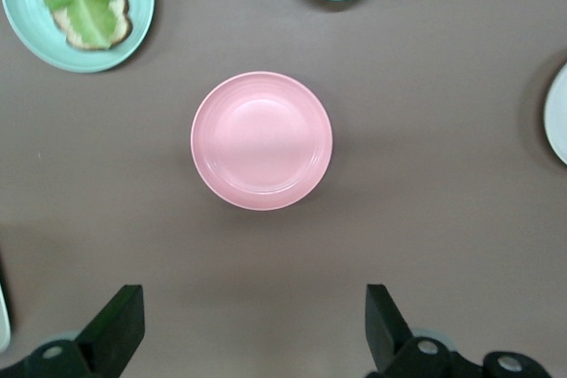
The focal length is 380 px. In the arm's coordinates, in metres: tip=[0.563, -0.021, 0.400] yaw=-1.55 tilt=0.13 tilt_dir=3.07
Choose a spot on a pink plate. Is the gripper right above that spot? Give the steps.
Pink plate: pixel (262, 132)
Going straight down, the gripper lands at: (274, 136)
Offset right in the image: about -0.019 m
Offset up in the image: about 0.006 m
Image right, in the arm's axes = (cos(yaw), sin(yaw)) = (cos(-1.55), sin(-1.55)) = (0.021, -1.000)
Image up, in the arm's axes = (-sin(yaw), cos(yaw)) = (1.000, 0.021)
Move = offset right * image right + offset up * image up = -0.019 * (0.021, -1.000) + 0.006 * (1.000, 0.021) = (0.006, 0.019) m
Goal = tip + move = (0.563, -0.021) + (0.006, 0.019) = (0.569, -0.002) m
Distance to move = sqrt(0.006^2 + 0.019^2) = 0.01992 m
Lined up (within 0.02 m)? 0.01992 < 0.02, so yes
